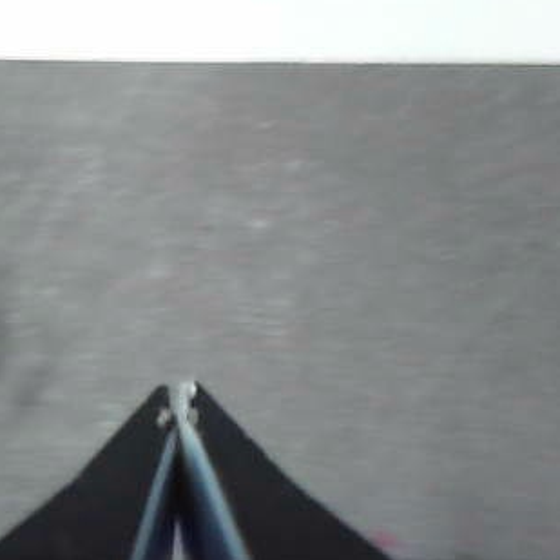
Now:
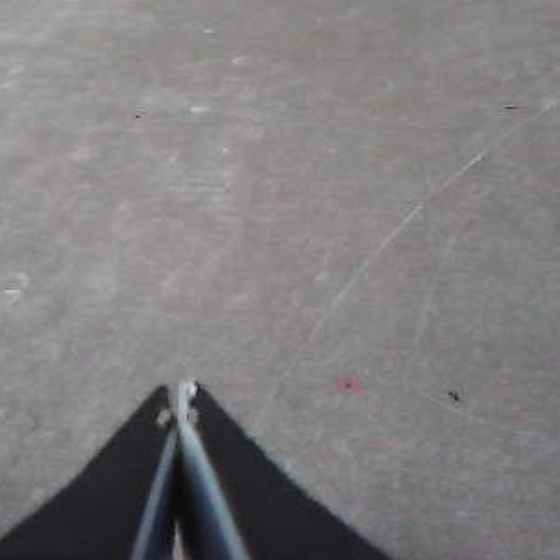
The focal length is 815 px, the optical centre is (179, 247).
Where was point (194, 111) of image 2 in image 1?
[256, 226]
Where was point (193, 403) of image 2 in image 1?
on the gripper
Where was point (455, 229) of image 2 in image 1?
[481, 383]
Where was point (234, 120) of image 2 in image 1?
[291, 240]
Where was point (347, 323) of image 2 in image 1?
[387, 478]
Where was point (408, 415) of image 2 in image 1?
out of view
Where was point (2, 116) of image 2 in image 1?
[86, 221]
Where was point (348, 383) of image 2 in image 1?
[388, 541]
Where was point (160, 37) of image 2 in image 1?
[221, 129]
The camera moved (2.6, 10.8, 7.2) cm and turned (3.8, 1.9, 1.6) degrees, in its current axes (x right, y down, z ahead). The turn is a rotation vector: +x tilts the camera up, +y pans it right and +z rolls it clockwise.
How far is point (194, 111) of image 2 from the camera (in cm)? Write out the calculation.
Match in image 1: (256, 226)
Lens distortion: small
Corrected for the turn = (256, 226) rotated by (-3.8, -1.9, -1.6) degrees = (229, 278)
Disparity in y = 278 − 111 = 167 px
Pixels from centre = 278 − 247 = 31 px
Depth = (focal length × move down − pixels from centre × move ahead) / disparity = (815 × 10.8 − 31 × 7.2) / 167 = (8802 − 223.2) / 167 = 8578.8 / 167 = 51.4 cm
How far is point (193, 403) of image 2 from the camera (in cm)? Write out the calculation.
Match in image 1: it moves with the camera, so can't triangulate
Depth ≈ 12.2 cm
